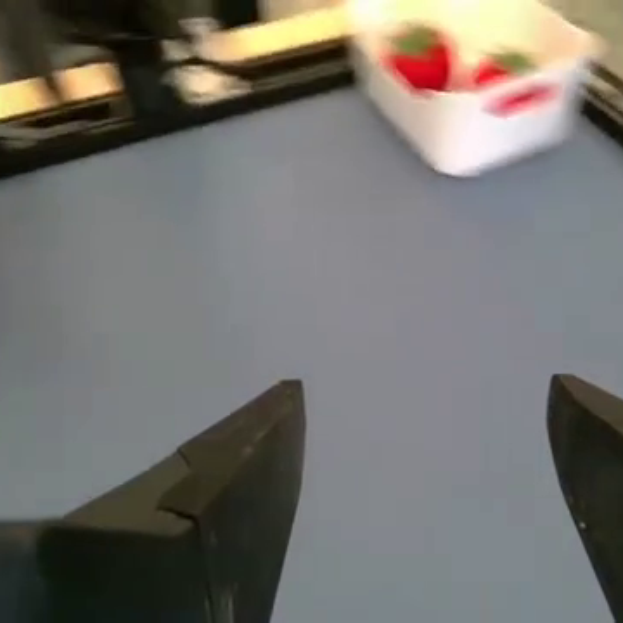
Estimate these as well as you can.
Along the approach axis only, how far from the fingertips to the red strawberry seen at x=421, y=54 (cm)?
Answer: 41.0 cm from the fingertips.
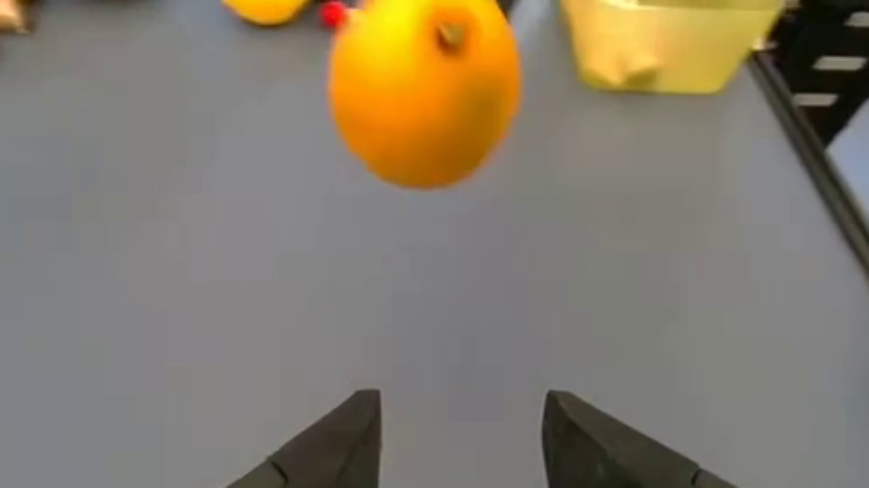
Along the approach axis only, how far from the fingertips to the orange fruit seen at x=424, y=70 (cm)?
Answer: 6.1 cm from the fingertips.
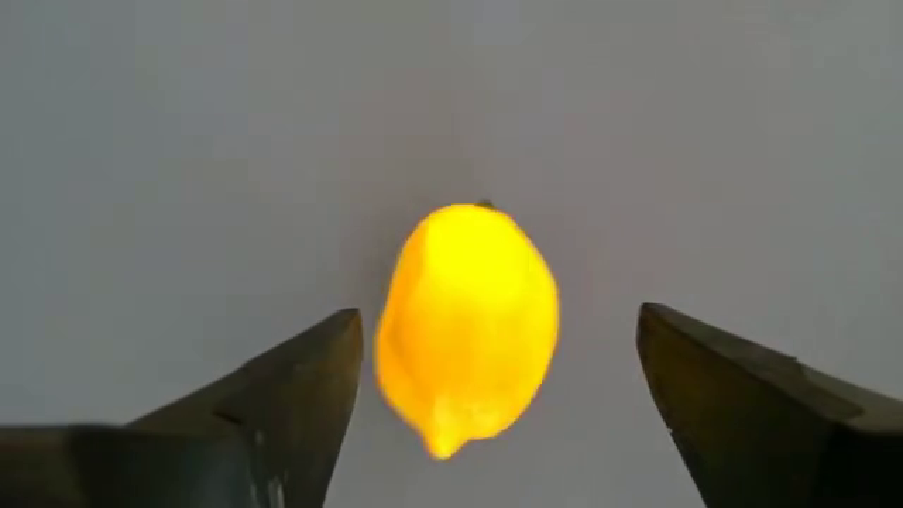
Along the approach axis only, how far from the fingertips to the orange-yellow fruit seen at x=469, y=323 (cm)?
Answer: 0.7 cm from the fingertips.
